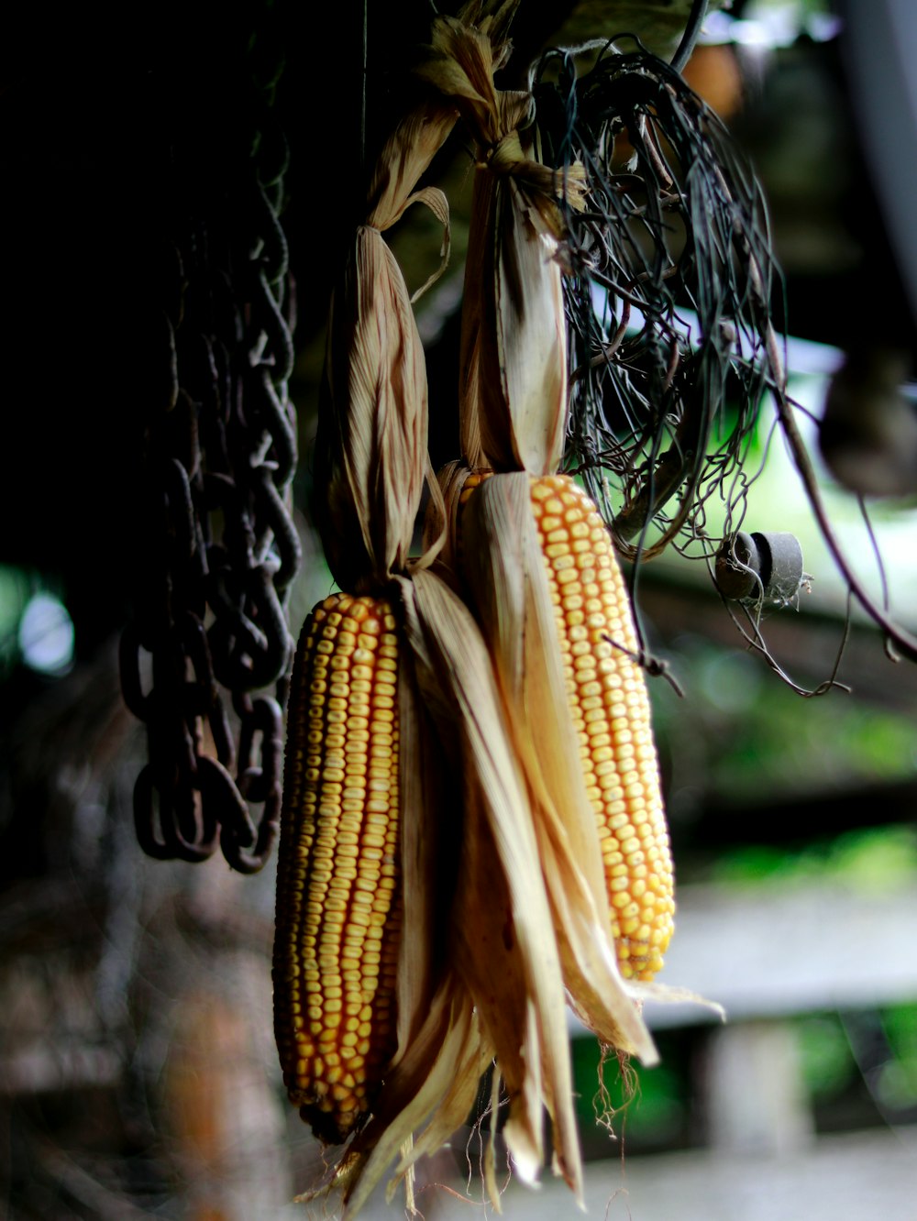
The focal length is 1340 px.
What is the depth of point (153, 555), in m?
0.639
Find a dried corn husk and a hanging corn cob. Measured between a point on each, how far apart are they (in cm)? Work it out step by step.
Dried corn husk: pixel (507, 271), depth ~ 46.8 cm
Hanging corn cob: pixel (354, 687), depth ~ 45.9 cm
Offset in the image plane ~ 15.4 cm
Depth offset = 46.8 - 45.9 = 0.9 cm
Distance = sqrt(offset in the image plane**2 + depth offset**2) = sqrt(15.4**2 + 0.9**2) = 15.4 cm
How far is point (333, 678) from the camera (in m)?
0.460
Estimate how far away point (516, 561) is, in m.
0.448
